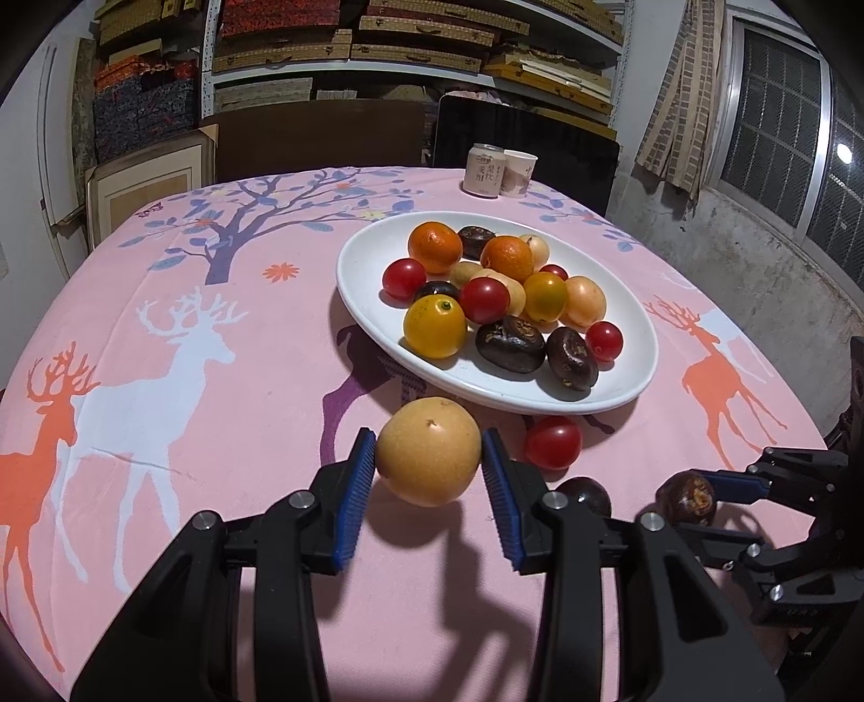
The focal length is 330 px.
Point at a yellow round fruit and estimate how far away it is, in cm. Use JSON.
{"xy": [427, 449], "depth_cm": 10.5}
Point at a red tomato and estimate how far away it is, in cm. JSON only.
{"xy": [553, 442], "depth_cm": 15.3}
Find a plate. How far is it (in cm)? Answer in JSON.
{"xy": [625, 313], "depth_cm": 25.7}
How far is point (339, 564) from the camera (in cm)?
6.5
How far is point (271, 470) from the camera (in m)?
0.144
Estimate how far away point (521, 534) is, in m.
0.069
